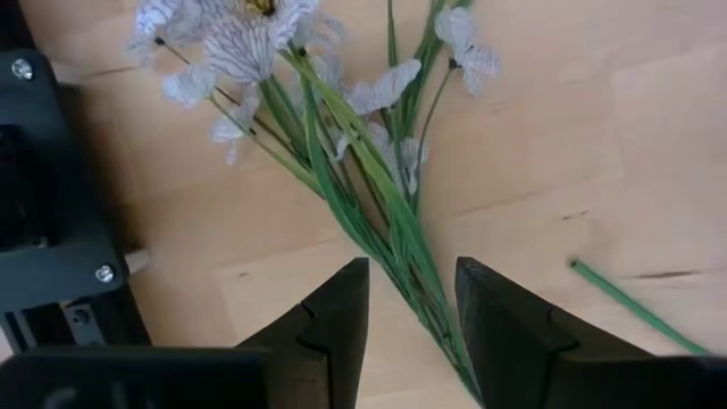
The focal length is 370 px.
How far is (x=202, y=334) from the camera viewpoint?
226mm

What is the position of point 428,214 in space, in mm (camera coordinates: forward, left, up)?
(193, -33, -3)

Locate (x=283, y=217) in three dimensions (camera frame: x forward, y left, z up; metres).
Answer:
(0.203, 0.046, -0.005)

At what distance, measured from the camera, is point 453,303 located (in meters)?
0.201

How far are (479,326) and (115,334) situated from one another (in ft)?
0.720

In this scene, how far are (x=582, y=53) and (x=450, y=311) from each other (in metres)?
0.141

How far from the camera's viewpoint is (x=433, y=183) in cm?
19.0

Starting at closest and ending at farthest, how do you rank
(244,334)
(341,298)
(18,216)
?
(341,298)
(18,216)
(244,334)

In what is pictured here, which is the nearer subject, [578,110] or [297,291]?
[578,110]

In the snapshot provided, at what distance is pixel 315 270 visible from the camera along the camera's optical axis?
20.8 cm

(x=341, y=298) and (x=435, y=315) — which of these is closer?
(x=341, y=298)

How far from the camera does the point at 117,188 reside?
0.212 m

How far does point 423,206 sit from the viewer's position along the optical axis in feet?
0.632

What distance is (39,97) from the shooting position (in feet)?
0.592

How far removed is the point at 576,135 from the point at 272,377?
18.6 cm

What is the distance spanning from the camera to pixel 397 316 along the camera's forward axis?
20.7 centimetres

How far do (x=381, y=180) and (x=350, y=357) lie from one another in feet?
0.305

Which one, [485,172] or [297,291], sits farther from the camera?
[297,291]

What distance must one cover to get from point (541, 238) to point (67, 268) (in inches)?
9.93

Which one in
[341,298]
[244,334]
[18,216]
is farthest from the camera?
[244,334]

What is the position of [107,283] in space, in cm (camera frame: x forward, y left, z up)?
(19.7, 14.1, -4.1)

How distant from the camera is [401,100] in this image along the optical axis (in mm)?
176

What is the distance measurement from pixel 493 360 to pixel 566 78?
0.149 m
